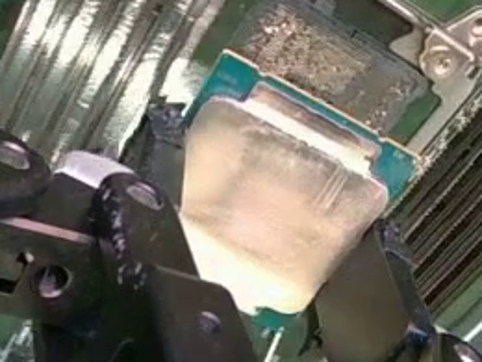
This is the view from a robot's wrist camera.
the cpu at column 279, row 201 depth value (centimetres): 14.3
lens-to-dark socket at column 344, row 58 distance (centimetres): 20.0
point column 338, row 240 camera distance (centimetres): 14.7
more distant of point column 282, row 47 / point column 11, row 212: point column 282, row 47
